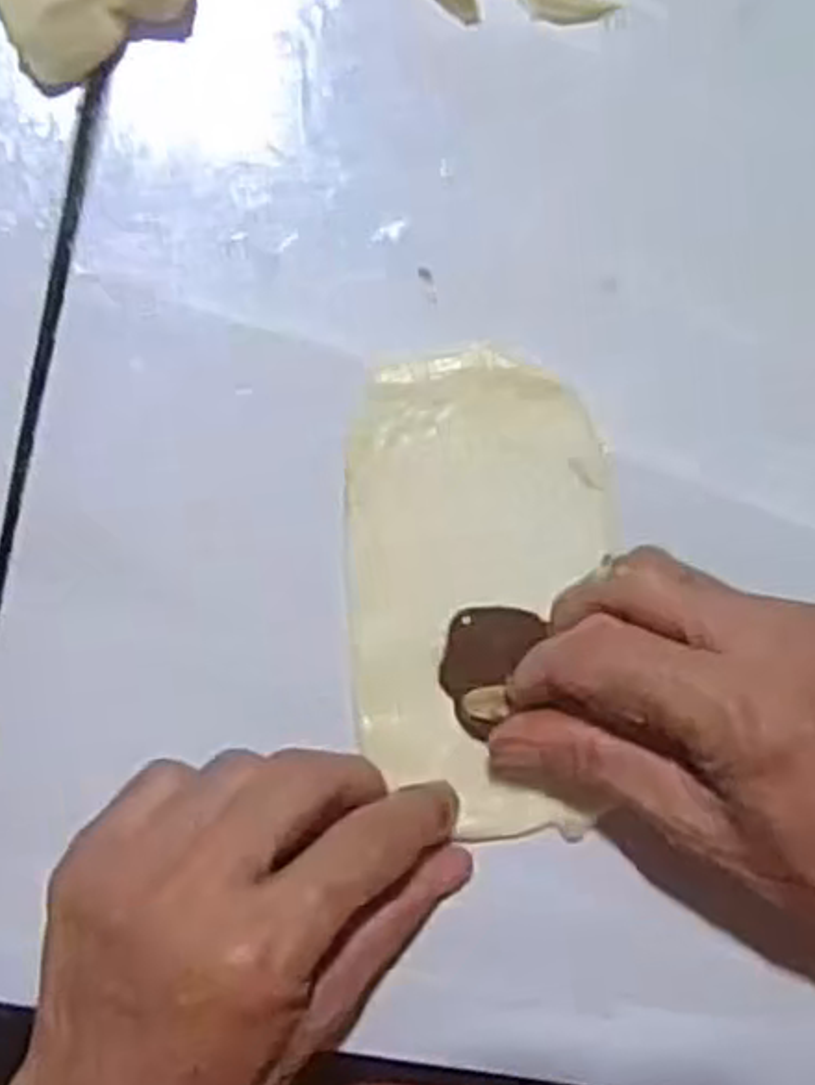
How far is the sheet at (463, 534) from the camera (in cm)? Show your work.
Edges: (478, 350), (478, 846)
Actual span ≈ 14.8 cm
Span in pixels = 846 - 350 = 496 px
Focal length ≈ 1220 px
Distance = focal length · actual span / span in pixels = 1220 · 14.8 / 496 = 36.4 cm
